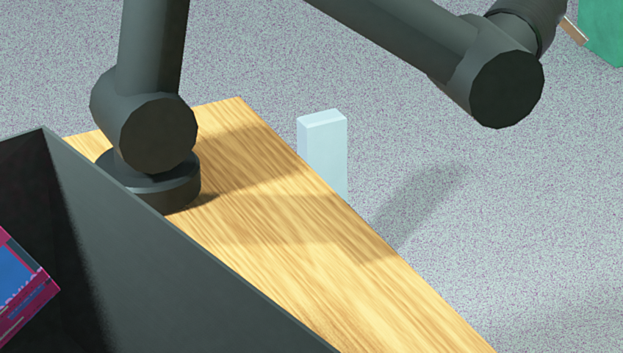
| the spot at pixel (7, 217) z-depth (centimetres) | 162 |
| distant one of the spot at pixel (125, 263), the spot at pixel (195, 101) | spot at pixel (195, 101) |
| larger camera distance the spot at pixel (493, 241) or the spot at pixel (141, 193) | spot at pixel (493, 241) |
